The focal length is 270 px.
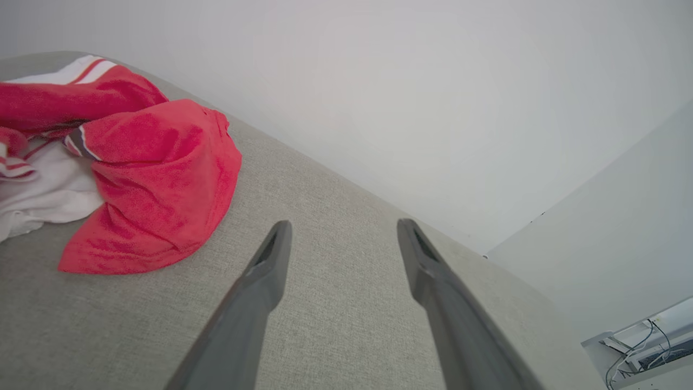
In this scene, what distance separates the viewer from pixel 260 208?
0.280m

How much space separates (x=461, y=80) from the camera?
19.81 inches

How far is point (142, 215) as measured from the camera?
0.169 metres

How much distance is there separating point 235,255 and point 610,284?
1.385 meters

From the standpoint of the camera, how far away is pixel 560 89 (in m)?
0.514

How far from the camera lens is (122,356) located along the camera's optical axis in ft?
0.481

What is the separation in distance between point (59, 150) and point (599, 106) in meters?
0.835

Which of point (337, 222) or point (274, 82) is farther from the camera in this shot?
point (274, 82)

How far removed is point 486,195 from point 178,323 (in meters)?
0.685

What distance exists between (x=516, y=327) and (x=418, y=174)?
35.3 centimetres

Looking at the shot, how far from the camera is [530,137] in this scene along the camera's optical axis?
57.6 centimetres

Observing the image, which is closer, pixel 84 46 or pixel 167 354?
pixel 167 354

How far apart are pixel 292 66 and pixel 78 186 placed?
0.384 m

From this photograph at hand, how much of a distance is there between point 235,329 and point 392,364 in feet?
0.723

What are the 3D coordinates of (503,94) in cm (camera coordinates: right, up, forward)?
(30.9, 18.3, 52.0)

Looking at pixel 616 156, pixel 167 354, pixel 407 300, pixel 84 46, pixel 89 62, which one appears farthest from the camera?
pixel 616 156

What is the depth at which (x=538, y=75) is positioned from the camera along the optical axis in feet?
1.631

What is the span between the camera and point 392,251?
348 mm

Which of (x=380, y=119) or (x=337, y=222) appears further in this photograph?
(x=380, y=119)

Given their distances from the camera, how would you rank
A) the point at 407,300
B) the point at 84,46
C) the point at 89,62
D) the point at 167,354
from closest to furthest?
the point at 167,354
the point at 89,62
the point at 407,300
the point at 84,46

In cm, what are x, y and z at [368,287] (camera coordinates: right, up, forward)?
(2.3, -10.7, 28.0)

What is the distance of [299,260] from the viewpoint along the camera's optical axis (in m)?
0.256

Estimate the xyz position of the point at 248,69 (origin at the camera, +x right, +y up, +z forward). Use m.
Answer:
(-0.185, 0.220, 0.494)
